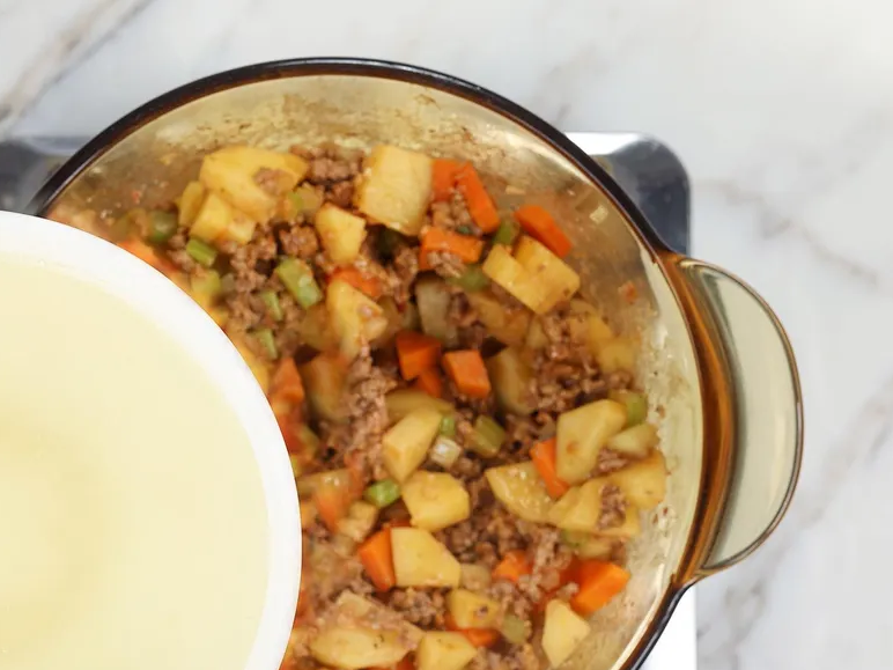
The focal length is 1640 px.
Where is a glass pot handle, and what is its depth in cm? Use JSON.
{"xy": [751, 411], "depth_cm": 51.5}
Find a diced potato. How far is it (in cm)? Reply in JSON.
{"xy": [358, 647], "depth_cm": 56.3}
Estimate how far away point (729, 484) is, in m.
0.52
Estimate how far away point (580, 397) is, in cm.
57.3
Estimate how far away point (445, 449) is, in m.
0.58
